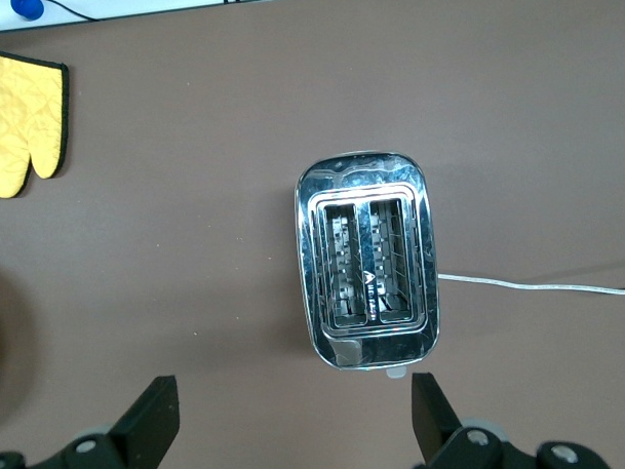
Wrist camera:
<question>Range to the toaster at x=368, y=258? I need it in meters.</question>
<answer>0.448 meters</answer>
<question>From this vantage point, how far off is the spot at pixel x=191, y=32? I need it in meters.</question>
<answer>0.632 meters</answer>
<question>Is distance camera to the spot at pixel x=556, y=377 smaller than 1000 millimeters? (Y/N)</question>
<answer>Y</answer>
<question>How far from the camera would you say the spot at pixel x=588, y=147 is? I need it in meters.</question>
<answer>0.604 meters</answer>
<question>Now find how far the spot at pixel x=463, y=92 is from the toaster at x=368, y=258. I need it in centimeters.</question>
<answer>34.3 centimeters</answer>
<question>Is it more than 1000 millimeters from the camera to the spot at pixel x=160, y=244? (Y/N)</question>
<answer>N</answer>
